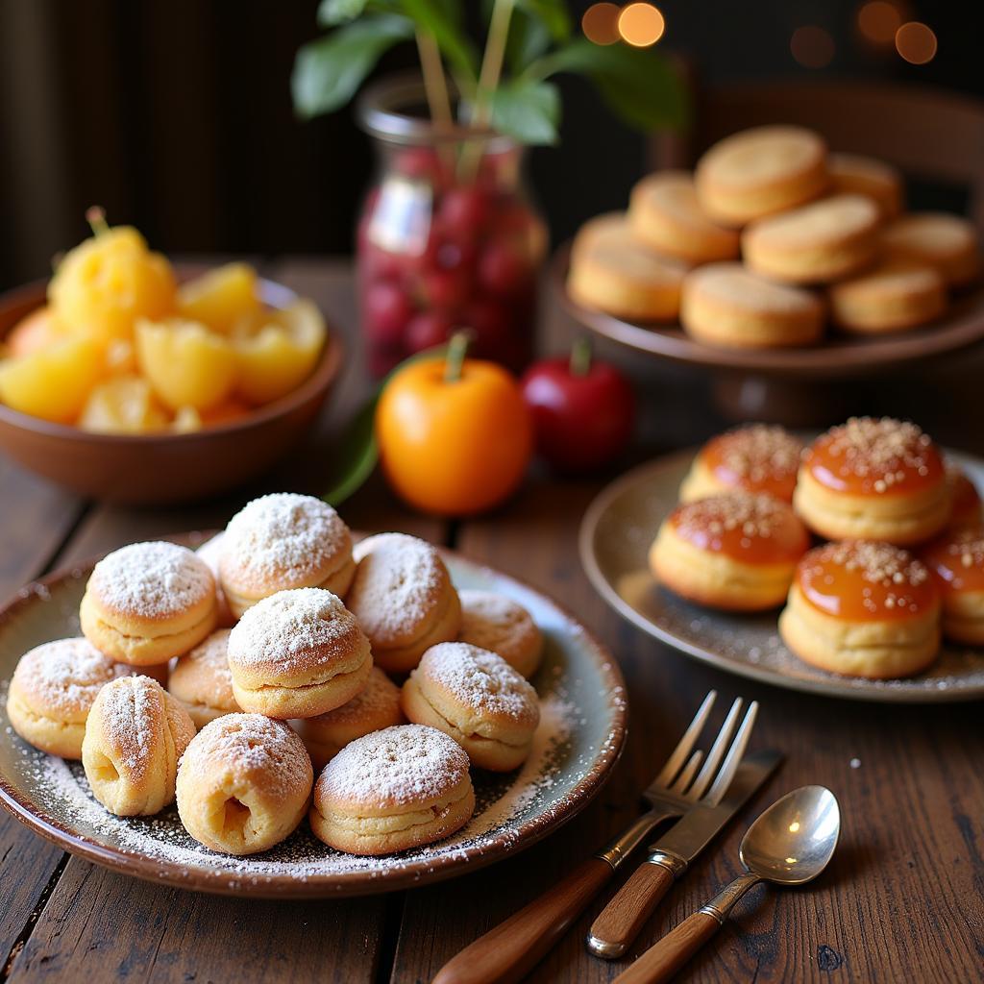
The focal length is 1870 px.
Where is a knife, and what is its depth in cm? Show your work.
Position in the image: (672, 860)
Opposite edges: (591, 950), (771, 750)
Size in pixels = √((771 - 591)² + (950 - 750)²) = 269 px
Physical size ≈ 9.0 cm
Distance = focal length × physical size / size in pixels = 1870 × 9.0 / 269 = 62.6 cm
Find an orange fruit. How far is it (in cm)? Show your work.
Position in the image: (454, 435)
Opposite edges: (405, 366), (499, 502)
Size in pixels = √((499 - 405)² + (502 - 366)²) = 165 px
Physical size ≈ 7.4 cm
Distance = focal length × physical size / size in pixels = 1870 × 7.4 / 165 = 83.9 cm
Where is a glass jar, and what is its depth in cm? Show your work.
Position in the image: (445, 237)
Opposite edges: (412, 84), (475, 356)
Size in pixels = √((475 - 412)² + (356 - 84)²) = 279 px
Physical size ≈ 13.7 cm
Distance = focal length × physical size / size in pixels = 1870 × 13.7 / 279 = 91.8 cm
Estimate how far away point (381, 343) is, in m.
0.942
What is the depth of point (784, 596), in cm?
74.0
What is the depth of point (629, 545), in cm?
79.2
